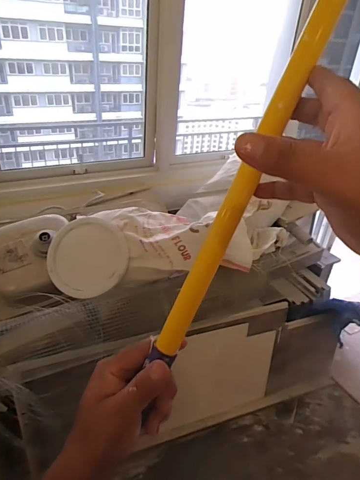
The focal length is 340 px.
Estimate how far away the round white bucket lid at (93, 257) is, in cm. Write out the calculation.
Edges: (46, 257), (129, 257)
Actual size ≈ 30.7 cm
Size in the image = 129 − 46 = 83 px
Distance from the camera = focal length × actual size ÷ size in the image = 340 × 30.7 ÷ 83 = 125.8 cm
